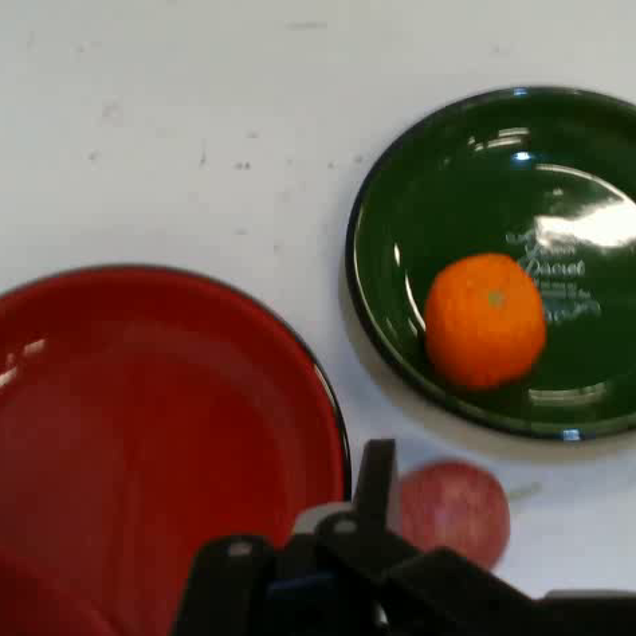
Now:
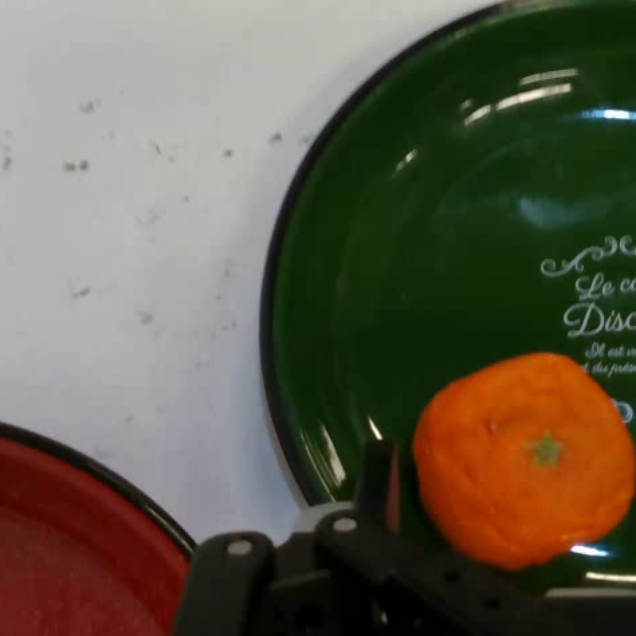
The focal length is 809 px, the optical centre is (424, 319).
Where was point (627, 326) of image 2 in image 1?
[552, 271]
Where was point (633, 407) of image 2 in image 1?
[552, 312]
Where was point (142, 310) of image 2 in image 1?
[275, 243]
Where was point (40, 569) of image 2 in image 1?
[212, 360]
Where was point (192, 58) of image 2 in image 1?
[313, 115]
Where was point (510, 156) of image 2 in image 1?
[493, 177]
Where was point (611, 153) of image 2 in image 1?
[551, 181]
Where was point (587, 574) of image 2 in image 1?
[517, 394]
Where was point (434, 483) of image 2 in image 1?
[435, 315]
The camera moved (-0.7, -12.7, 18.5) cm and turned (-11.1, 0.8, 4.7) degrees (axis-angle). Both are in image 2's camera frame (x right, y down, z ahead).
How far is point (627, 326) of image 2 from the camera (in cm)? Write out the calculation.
In image 1: (552, 271)
Lens distortion: small
Corrected for the turn = (552, 271) rotated by (11.1, -0.8, -4.7) degrees = (533, 100)
Disparity in y = 100 - 326 = -226 px
Pixels from centre = 100 - 319 = -219 px
Depth = (focal length * move down - pixels from centre * move ahead) / disparity = (809 * (-12.7) - (-219) * 18.5) / (-226) = (-10274.3 - (-4051.5)) / (-226) = -6222.8 / (-226) = 27.5 cm
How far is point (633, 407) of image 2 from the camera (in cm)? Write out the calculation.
In image 1: (552, 312)
Lens distortion: small
Corrected for the turn = (552, 312) rotated by (11.1, -0.8, -4.7) degrees = (536, 143)
Disparity in y = 143 - 407 = -264 px
Pixels from centre = 143 - 319 = -176 px
Depth = (focal length * move down - pixels from centre * move ahead) / disparity = (809 * (-12.7) - (-176) * 18.5) / (-264) = (-10274.3 - (-3256)) / (-264) = -7018.3 / (-264) = 26.6 cm
